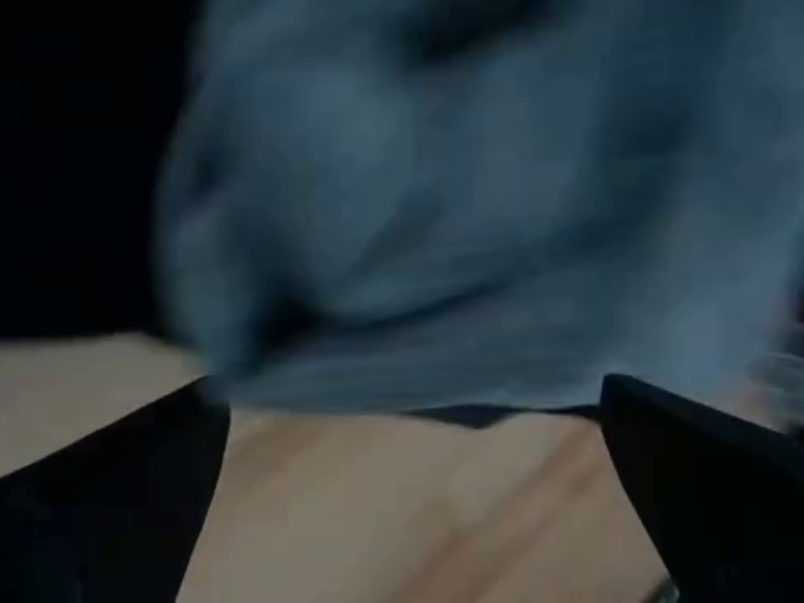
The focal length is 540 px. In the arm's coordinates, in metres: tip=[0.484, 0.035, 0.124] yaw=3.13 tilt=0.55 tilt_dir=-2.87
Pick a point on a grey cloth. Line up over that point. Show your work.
Grey cloth: pixel (505, 198)
Going straight down, the gripper lands at: (259, 312)
Error right in the image ≈ 0.100 m
Error up in the image ≈ 0.040 m
Image right, in the arm's axes = (cos(yaw), sin(yaw)) = (cos(3.13), sin(3.13)) = (-1.000, 0.012)
Image up, in the arm's axes = (-sin(yaw), cos(yaw)) = (-0.012, -1.000)
Move = error right * image right + error up * image up = 0.100 * (-1.000, 0.012) + 0.040 * (-0.012, -1.000) = (-0.100, -0.039) m
Target = tip + move = (0.484, 0.035) + (-0.100, -0.039) = (0.384, -0.004) m
Distance to move = sqrt((-0.100)^2 + (-0.039)^2) = 0.107 m
Lined up already (within 0.02 m)? 0.107 >= 0.02, so no
